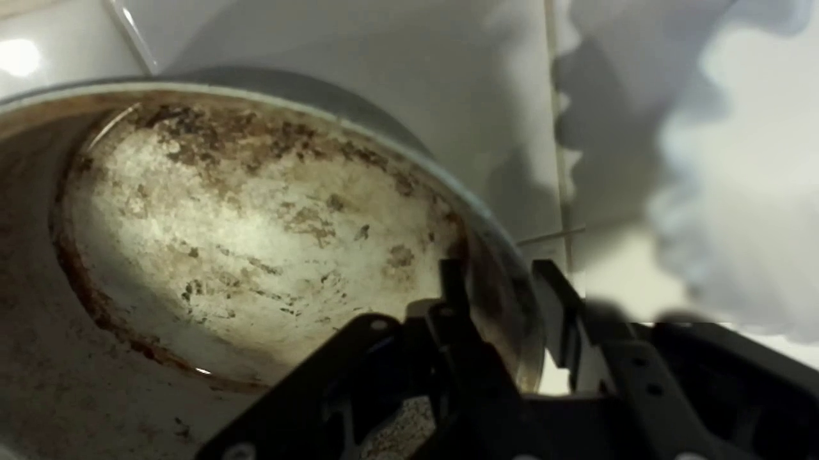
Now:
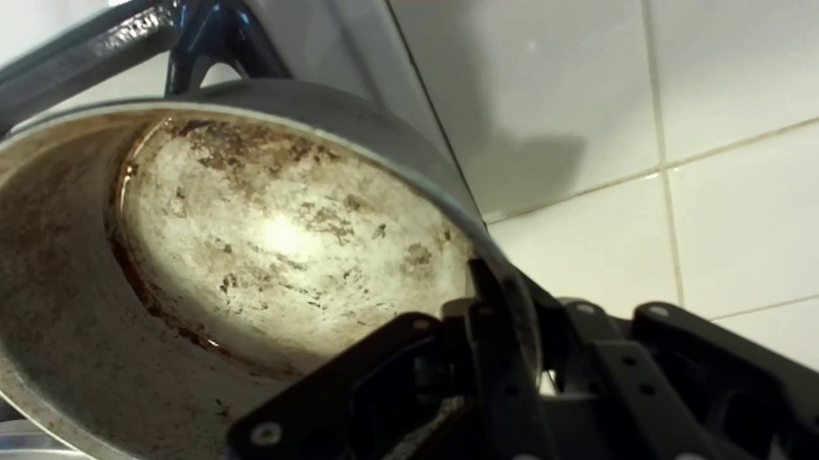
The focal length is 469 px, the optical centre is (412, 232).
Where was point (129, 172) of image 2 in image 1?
moved
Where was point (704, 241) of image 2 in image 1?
hidden
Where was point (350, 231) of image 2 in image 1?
moved
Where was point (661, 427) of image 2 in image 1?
on the gripper
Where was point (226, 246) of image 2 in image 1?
moved
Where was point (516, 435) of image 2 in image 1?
on the gripper
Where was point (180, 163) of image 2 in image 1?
moved
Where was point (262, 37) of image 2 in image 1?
out of view
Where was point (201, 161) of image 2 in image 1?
moved
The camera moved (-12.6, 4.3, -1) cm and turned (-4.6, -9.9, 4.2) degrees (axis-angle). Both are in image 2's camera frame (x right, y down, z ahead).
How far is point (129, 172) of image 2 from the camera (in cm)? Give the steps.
Match in image 1: it moved, so can't triangulate
Depth by eye ≈ 15.6 cm
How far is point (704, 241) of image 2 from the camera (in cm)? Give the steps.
Match in image 1: hidden, so can't triangulate
Depth by eye ≈ 22.4 cm
